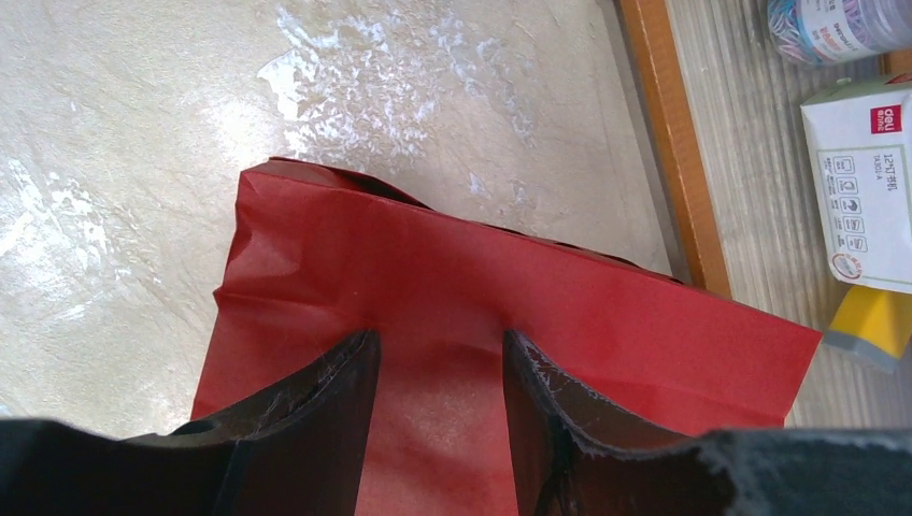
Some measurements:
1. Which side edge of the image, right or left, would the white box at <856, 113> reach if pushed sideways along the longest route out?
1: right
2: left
2: left
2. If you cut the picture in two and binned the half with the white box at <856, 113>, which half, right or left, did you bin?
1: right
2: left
1: right
